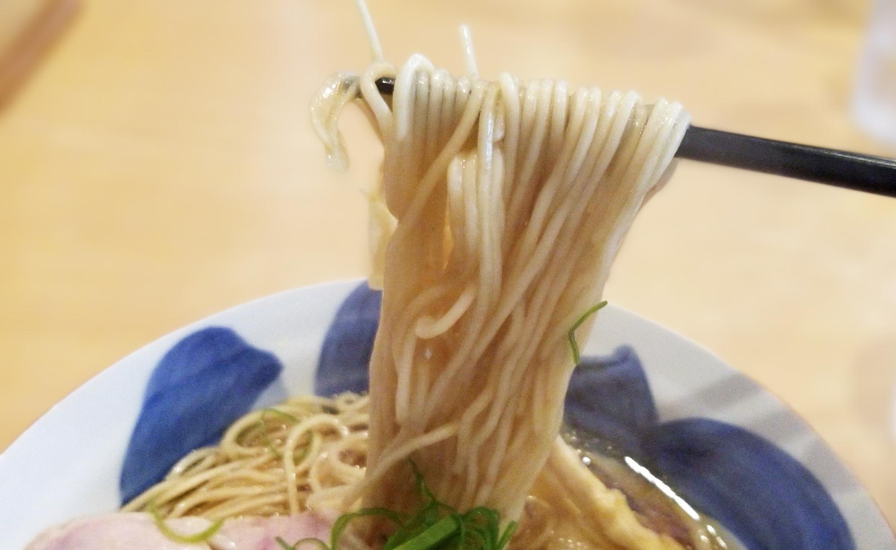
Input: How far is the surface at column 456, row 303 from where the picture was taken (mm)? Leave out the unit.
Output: 156
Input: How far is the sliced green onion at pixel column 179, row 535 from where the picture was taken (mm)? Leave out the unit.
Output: 186
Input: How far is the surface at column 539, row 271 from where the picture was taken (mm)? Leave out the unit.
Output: 155
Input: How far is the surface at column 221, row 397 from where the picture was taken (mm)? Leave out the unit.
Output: 208
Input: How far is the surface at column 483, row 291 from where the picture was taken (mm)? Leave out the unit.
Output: 154
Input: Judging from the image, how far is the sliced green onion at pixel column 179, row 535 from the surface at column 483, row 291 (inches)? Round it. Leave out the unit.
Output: 3
